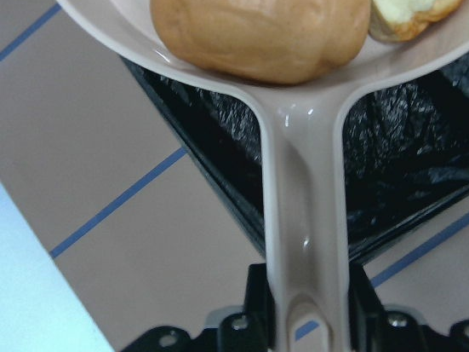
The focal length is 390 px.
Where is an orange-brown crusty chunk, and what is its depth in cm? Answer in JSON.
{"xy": [275, 13], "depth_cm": 15.5}
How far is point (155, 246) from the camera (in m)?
0.45
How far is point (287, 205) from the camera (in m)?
0.15
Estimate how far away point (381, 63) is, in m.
0.18
